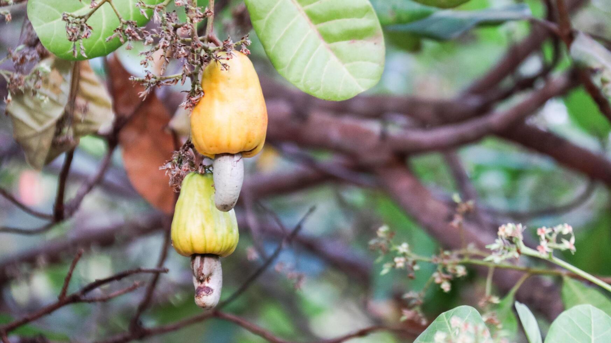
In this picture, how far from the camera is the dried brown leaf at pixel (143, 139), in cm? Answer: 55.1 centimeters
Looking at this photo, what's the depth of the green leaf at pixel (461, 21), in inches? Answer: 22.8 inches
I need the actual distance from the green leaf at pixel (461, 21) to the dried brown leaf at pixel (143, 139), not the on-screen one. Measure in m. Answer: 0.248 meters
